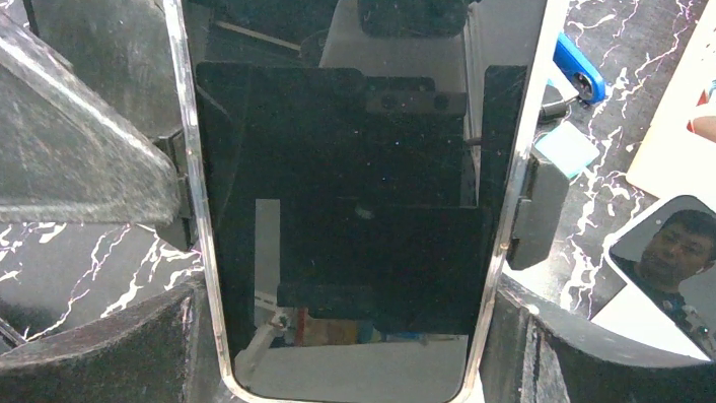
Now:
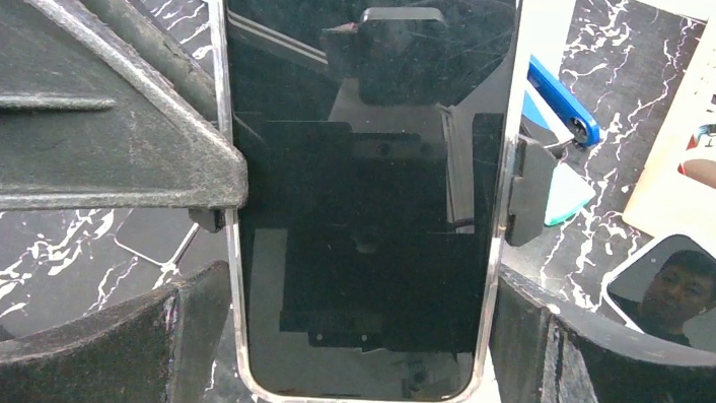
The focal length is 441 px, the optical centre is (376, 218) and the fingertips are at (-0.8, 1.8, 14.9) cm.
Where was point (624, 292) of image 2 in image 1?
[625, 253]
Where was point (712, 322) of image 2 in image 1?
[709, 280]
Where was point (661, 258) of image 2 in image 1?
[665, 218]
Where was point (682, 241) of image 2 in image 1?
[687, 201]
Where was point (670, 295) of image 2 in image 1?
[670, 255]
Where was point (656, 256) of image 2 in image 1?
[661, 217]
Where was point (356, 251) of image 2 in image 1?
[357, 219]
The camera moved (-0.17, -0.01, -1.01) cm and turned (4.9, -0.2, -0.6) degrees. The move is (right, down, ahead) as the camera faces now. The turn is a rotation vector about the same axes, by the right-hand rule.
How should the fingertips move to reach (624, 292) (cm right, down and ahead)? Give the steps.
Same point in image 1: (625, 253)
Lens distortion: small
Corrected for the turn = (625, 253) rotated by (-4.9, 0.2, 0.6) degrees = (629, 294)
Disparity in x = 629 − 624 = 5 px, too small to triangulate
Depth ≈ 31.0 cm
Right of the camera ≈ 17.6 cm
Down from the camera ≈ 5.2 cm
Offset = (right, down, depth) − fingertips = (17.6, 5.2, 31.0) − (-0.8, 1.8, 14.9) = (18.4, 3.4, 16.1) cm
If I closed now, would that point be between the fingertips? no
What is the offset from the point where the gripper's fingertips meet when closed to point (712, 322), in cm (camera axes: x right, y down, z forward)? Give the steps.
Same point in image 1: (709, 280)
Lens distortion: small
Corrected for the turn = (709, 280) rotated by (-4.9, 0.2, 0.6) degrees = (716, 323)
Disparity in x = 716 − 712 = 4 px, too small to triangulate
Depth ≈ 27.9 cm
Right of the camera ≈ 21.6 cm
Down from the camera ≈ 6.6 cm
Offset = (right, down, depth) − fingertips = (21.6, 6.6, 27.9) − (-0.8, 1.8, 14.9) = (22.4, 4.8, 13.0) cm
If I closed now, would that point be between the fingertips? no
